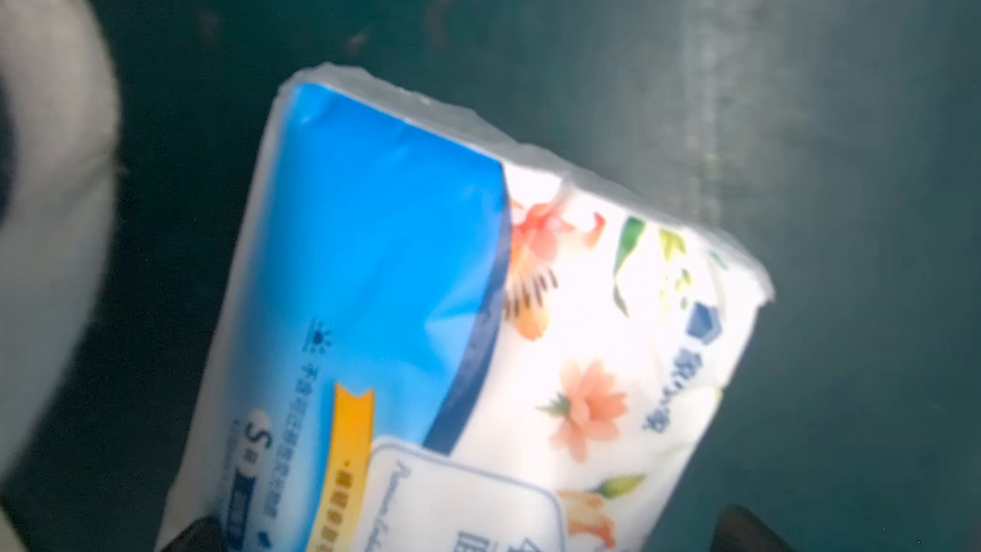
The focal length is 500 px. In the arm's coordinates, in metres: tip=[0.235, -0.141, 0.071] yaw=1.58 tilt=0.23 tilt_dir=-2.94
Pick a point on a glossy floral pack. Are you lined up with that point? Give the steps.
Glossy floral pack: pixel (484, 334)
Going straight down, the gripper lands at: (470, 505)
Error right in the picture ~ 0.003 m
Error up in the picture ~ 0.040 m
Picture right, in the arm's axes = (cos(yaw), sin(yaw)) = (cos(1.58), sin(1.58)) = (-0.009, 1.000)
Picture up, in the arm's axes = (-sin(yaw), cos(yaw)) = (-1.000, -0.009)
Move = error right * picture right + error up * picture up = 0.003 * (-0.009, 1.000) + 0.040 * (-1.000, -0.009) = (-0.040, 0.003) m
Target = tip + move = (0.235, -0.141) + (-0.040, 0.003) = (0.195, -0.138) m
Length of the move = sqrt((-0.040)**2 + 0.003**2) = 0.040 m
Lined up (within 0.02 m)? 0.040 >= 0.02, so no
